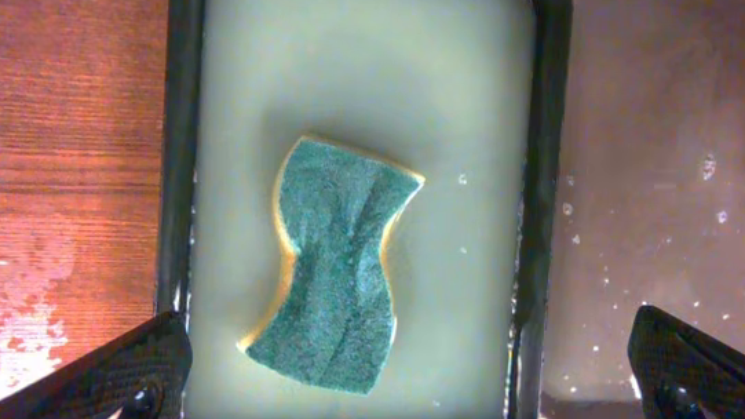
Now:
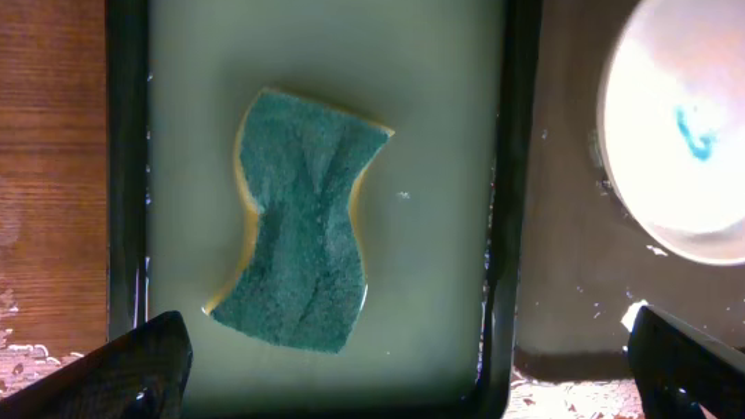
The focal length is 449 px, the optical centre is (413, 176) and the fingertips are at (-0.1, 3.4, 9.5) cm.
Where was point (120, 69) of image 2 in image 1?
[175, 115]
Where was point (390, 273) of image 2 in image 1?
[418, 315]
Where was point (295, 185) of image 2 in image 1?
[330, 228]
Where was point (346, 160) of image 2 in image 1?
[378, 205]
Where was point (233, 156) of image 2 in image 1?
[273, 200]
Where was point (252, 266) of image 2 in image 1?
[287, 306]
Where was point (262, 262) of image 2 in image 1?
[297, 302]
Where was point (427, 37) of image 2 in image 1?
[457, 89]
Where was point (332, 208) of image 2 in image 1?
[364, 251]
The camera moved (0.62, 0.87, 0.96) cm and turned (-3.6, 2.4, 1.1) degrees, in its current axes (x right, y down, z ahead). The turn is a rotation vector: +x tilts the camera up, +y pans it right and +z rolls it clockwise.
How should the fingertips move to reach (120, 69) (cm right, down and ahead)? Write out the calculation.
In image 1: (175, 115)
Lens distortion: small
Corrected for the turn = (175, 115) rotated by (3.6, -2.4, -1.1) degrees = (146, 89)
Disparity in x = 146 - 120 = 26 px
Pixels from centre = 146 - 413 = -267 px
Depth = (focal length * move right - pixels from centre * move ahead) / disparity = (449 * 0.62 - (-267) * 0.96) / 26 = (278.38 - (-256.32)) / 26 = 534.7 / 26 = 20.6 cm
Right of the camera: about -13.7 cm
Down from the camera: about -4.9 cm
Offset = (right, down, depth) - fingertips = (-13.7, -4.9, 20.6) - (-0.1, 3.4, 9.5) = (-13.6, -8.3, 11.1) cm
Between the fingers? no
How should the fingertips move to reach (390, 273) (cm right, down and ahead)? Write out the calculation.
In image 1: (418, 315)
Lens distortion: small
Corrected for the turn = (418, 315) rotated by (3.6, -2.4, -1.1) degrees = (402, 285)
Disparity in x = 402 - 390 = 12 px
Pixels from centre = 402 - 413 = -11 px
Depth = (focal length * move right - pixels from centre * move ahead) / disparity = (449 * 0.62 - (-11) * 0.96) / 12 = (278.38 - (-10.56)) / 12 = 288.94 / 12 = 24.1 cm
Right of the camera = (x - centre x) * depth / focal length = (390 - 413) * 24.1 / 449 = -1.2 cm
Down from the camera = (y - centre y) * depth / focal length = (273 - 176) * 24.1 / 449 = 5.2 cm
Offset = (right, down, depth) - fingertips = (-1.2, 5.2, 24.1) - (-0.1, 3.4, 9.5) = (-1.1, 1.8, 14.6) cm
Between the fingers? no
